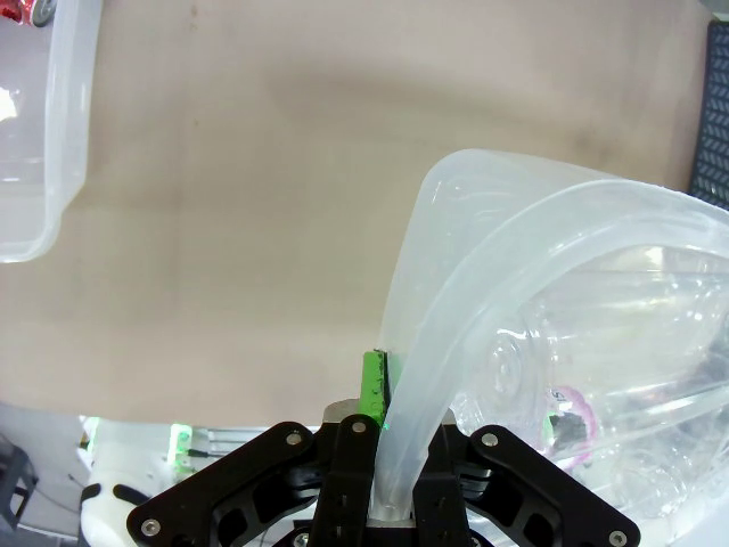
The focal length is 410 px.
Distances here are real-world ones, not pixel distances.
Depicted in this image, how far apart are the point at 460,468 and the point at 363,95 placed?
0.932ft

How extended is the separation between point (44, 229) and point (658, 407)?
0.43 m

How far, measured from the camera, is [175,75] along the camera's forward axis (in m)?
0.27

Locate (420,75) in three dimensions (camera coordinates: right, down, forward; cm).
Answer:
(4.6, -16.4, 30.4)

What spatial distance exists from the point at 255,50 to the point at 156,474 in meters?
0.55

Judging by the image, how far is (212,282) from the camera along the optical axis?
35.8 centimetres

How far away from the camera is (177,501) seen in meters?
0.08

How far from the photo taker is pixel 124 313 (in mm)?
355

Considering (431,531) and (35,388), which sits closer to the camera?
(431,531)

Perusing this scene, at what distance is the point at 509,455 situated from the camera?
9.5 centimetres

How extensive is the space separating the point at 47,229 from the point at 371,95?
25.7cm

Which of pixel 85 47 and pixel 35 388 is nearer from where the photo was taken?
pixel 85 47

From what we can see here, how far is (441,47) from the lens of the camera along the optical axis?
0.967 ft

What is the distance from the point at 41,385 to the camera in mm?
375

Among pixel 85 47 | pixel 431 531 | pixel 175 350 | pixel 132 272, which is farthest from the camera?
pixel 175 350

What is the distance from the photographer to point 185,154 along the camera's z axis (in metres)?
0.30

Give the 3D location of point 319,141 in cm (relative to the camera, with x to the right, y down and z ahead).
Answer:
(-3.6, -11.0, 31.7)

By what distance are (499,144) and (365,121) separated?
124 mm

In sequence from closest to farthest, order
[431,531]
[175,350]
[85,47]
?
[431,531]
[85,47]
[175,350]

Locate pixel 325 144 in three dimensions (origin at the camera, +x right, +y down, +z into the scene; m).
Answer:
(-0.031, -0.109, 0.319)

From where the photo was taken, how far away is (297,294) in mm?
380

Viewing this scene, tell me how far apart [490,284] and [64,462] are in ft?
7.75

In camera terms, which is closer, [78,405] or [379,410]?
[379,410]
